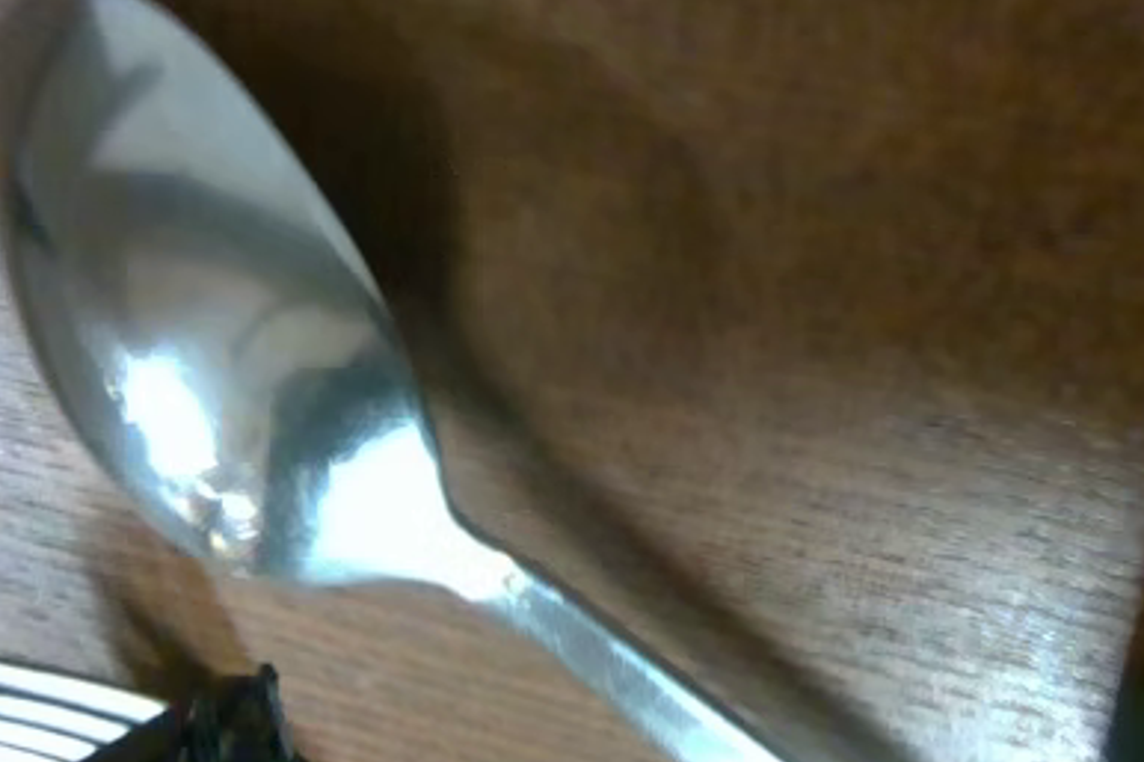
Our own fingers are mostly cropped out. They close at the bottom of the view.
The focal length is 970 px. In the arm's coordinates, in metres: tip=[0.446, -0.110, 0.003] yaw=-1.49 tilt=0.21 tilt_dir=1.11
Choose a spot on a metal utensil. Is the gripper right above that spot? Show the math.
Metal utensil: at (7, 719)
Spot straight below the gripper: (705, 663)
Gap right in the image ~ -0.099 m
Gap up in the image ~ -0.025 m
Image right, in the arm's axes = (cos(yaw), sin(yaw)) = (cos(-1.49), sin(-1.49)) = (0.081, -0.997)
Image up, in the arm's axes = (-sin(yaw), cos(yaw)) = (0.997, 0.081)
Move = gap right * image right + gap up * image up = -0.099 * (0.081, -0.997) + (-0.025) * (0.997, 0.081) = (-0.033, 0.097) m
Goal = tip + move = (0.446, -0.110) + (-0.033, 0.097) = (0.413, -0.013) m
Distance to move = sqrt((-0.033)**2 + 0.097**2) = 0.102 m
Lined up (within 0.02 m)? 0.102 >= 0.02, so no
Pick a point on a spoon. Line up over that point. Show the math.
Spoon: at (200, 295)
Spot straight below the gripper: (705, 663)
Gap right in the image ~ -0.045 m
Gap up in the image ~ 0.042 m
Image right, in the arm's axes = (cos(yaw), sin(yaw)) = (cos(-1.49), sin(-1.49)) = (0.081, -0.997)
Image up, in the arm's axes = (-sin(yaw), cos(yaw)) = (0.997, 0.081)
Move = gap right * image right + gap up * image up = -0.045 * (0.081, -0.997) + 0.042 * (0.997, 0.081) = (0.038, 0.048) m
Goal = tip + move = (0.446, -0.110) + (0.038, 0.048) = (0.484, -0.062) m
Distance to move = sqrt(0.038**2 + 0.048**2) = 0.061 m
Lined up to begin with (within 0.02 m)? 0.061 >= 0.02, so no
